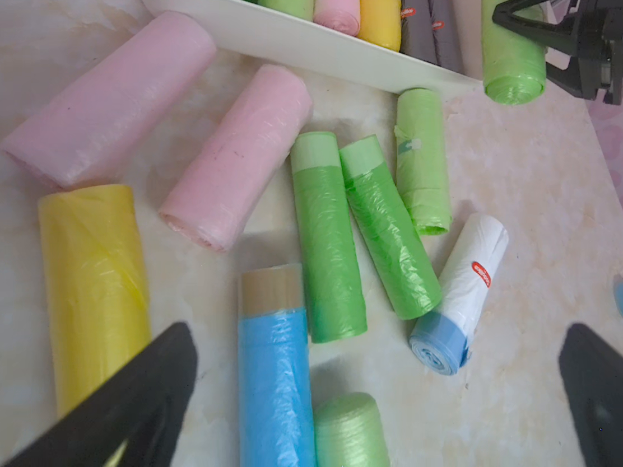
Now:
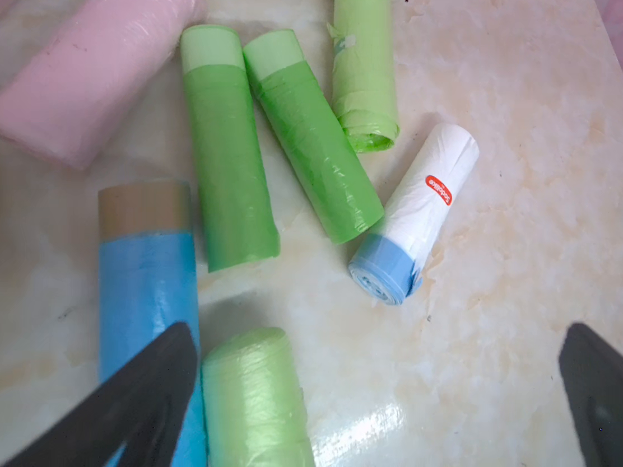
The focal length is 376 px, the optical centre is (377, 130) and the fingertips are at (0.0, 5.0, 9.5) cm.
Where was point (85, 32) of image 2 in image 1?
[242, 142]
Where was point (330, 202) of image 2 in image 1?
[402, 284]
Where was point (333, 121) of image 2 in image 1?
[405, 214]
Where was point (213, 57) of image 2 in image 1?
[323, 160]
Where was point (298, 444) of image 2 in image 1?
out of view
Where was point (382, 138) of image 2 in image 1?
[439, 228]
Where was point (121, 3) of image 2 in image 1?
[266, 116]
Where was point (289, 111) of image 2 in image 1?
[375, 206]
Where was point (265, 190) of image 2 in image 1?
[358, 275]
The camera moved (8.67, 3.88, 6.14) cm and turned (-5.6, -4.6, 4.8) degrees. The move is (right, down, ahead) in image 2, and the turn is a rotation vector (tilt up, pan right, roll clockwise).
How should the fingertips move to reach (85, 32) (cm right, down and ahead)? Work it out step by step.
In image 1: (242, 142)
Lens distortion: small
With the camera's turn undone = (242, 142) rotated by (5.6, 4.6, -4.8) degrees = (275, 115)
Shift in x = 275 - 85 = 190 px
Pixels from centre = 275 - 377 = -102 px
Depth = (focal length · move right - pixels from centre · move ahead) / shift = (376 · 8.67 - (-102) · 6.14) / 190 = (3259.92 - (-626.28)) / 190 = 3886.2 / 190 = 20.5 cm
Right of the camera ≈ -15.9 cm
Down from the camera ≈ -5.0 cm
From the fingertips = (right, down, depth) - fingertips = (-15.9, -5.0, 20.5) - (0.0, 5.0, 9.5) = (-15.9, -10.0, 11.0) cm
Between the fingers? no
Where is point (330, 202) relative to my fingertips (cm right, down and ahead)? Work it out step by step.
In image 1: (402, 284)
Lens distortion: small
With the camera's turn undone = (402, 284) rotated by (5.6, 4.6, -4.8) degrees = (442, 240)
Shift in x = 442 - 330 = 112 px
Pixels from centre = 442 - 377 = 65 px
Depth = (focal length · move right - pixels from centre · move ahead) / shift = (376 · 8.67 - 65 · 6.14) / 112 = (3259.92 - 399.1) / 112 = 2860.82 / 112 = 25.5 cm
Right of the camera ≈ -3.2 cm
Down from the camera ≈ 4.6 cm
From the fingertips = (right, down, depth) - fingertips = (-3.2, 4.6, 25.5) - (0.0, 5.0, 9.5) = (-3.2, -0.4, 16.0) cm
Between the fingers? no
